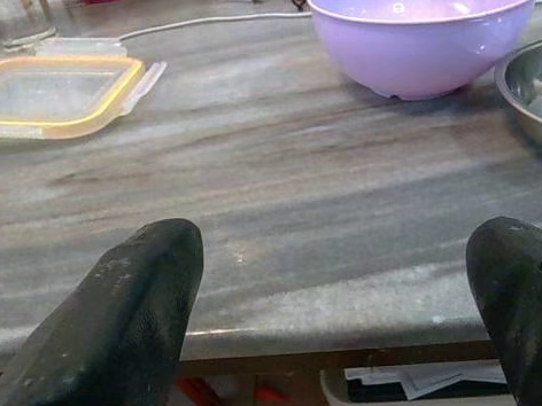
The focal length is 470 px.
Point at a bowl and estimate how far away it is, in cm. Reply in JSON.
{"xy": [397, 34], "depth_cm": 24.5}
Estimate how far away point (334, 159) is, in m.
0.259
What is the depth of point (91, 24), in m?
0.543
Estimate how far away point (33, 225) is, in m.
0.242
